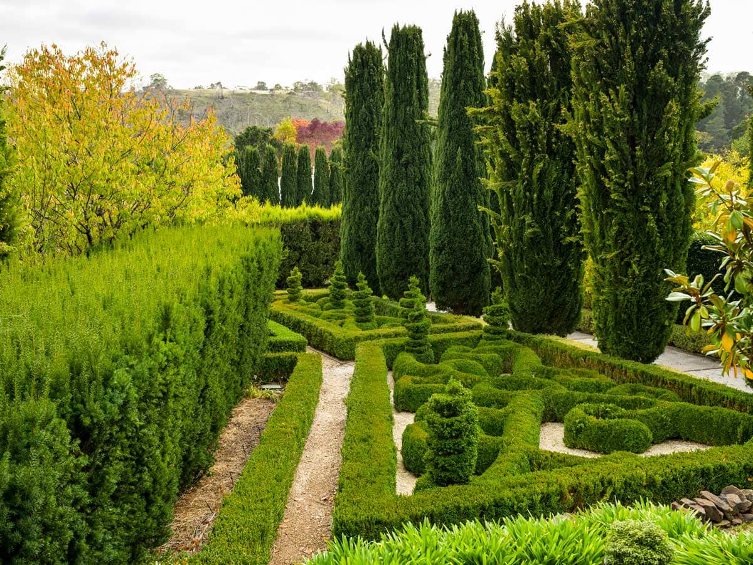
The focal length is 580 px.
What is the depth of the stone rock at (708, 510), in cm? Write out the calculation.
Edges: (698, 497), (720, 522)
Physical size ≈ 25.2 cm
Size in the image = √((720 − 698)² + (522 − 497)²) = 33 px
Depth = focal length × physical size ÷ size in the image = 580 × 25.2 ÷ 33 = 442.9 cm
